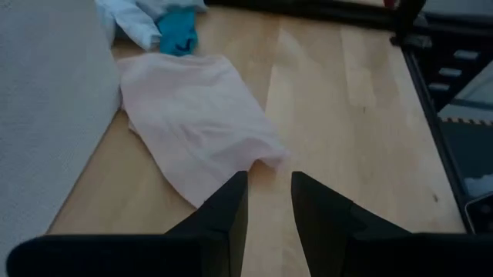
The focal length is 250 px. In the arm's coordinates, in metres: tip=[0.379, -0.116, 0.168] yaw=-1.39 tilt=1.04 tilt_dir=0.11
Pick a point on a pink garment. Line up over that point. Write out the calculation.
Pink garment: at (204, 128)
Going straight down, the gripper lands at: (240, 272)
Gap right in the picture ≈ -0.050 m
Gap up in the picture ≈ 0.158 m
Picture right, in the arm's axes = (cos(yaw), sin(yaw)) = (cos(-1.39), sin(-1.39)) = (0.180, -0.984)
Picture up, in the arm's axes = (-sin(yaw), cos(yaw)) = (0.984, 0.180)
Move = gap right × picture right + gap up × picture up = -0.050 × (0.180, -0.984) + 0.158 × (0.984, 0.180) = (0.146, 0.078) m
Target = tip + move = (0.379, -0.116) + (0.146, 0.078) = (0.525, -0.038) m
Length of the move = √(0.146² + 0.078²) = 0.166 m
Lined up before the move (within 0.02 m)? 0.166 ≥ 0.02, so no
